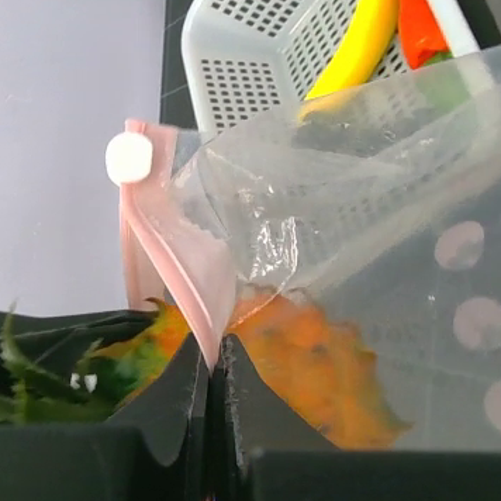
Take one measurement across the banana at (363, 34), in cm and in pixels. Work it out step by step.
Real size ≈ 3.7 cm
Edge pixels: (348, 28), (388, 45)
Size in pixels = √((388 − 348)² + (45 − 28)²) = 43 px
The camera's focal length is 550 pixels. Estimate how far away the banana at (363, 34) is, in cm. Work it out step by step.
Distance = focal length × real size / size in pixels = 550 × 3.7 / 43 = 47.3 cm
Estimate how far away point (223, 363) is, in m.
0.11
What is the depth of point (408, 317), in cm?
28.5
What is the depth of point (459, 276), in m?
0.30
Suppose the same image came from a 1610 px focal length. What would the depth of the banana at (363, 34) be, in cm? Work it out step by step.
Distance = focal length × real size / size in pixels = 1610 × 3.7 / 43 = 138.5 cm
